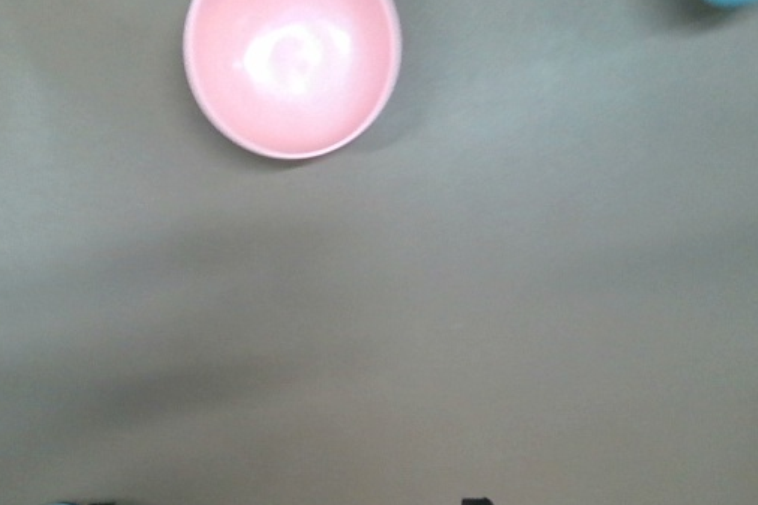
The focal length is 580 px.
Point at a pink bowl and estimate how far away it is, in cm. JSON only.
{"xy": [292, 32], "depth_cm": 39.4}
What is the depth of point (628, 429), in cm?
47.3
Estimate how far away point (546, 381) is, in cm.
46.4
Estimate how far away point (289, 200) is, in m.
0.434
